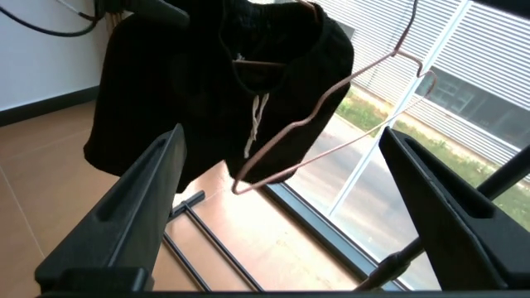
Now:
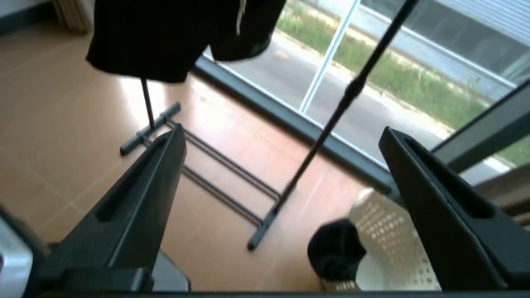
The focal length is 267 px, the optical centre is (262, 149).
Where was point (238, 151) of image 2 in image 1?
[255, 257]
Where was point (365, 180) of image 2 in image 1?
out of view
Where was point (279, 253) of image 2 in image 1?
out of view
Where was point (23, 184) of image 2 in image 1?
[26, 261]
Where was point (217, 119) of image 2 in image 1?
[240, 214]
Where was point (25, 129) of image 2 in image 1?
[52, 200]
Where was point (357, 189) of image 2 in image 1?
out of view
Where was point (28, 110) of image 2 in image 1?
[62, 180]
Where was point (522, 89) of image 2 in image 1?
out of view
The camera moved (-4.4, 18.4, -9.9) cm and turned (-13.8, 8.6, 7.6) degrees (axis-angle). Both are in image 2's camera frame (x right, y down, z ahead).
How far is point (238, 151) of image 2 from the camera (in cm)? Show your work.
Match in image 1: (255, 257)
Lens distortion: small
With the camera's turn undone = (255, 257) rotated by (13.8, -8.6, -7.6) degrees = (226, 191)
Disparity in y = 191 − 151 = 40 px
Pixels from centre = 191 − 149 = 42 px
Depth = (focal length × move down − pixels from centre × move ahead) ÷ disparity = (267 × 18.4 − 42 × (-9.9)) ÷ 40 = (4912.8 − (-415.8)) ÷ 40 = 5328.6 ÷ 40 = 133.2 cm
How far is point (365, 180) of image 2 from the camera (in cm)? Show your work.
Match in image 1: out of view, so can't triangulate
Estimated depth ≈ 142.6 cm
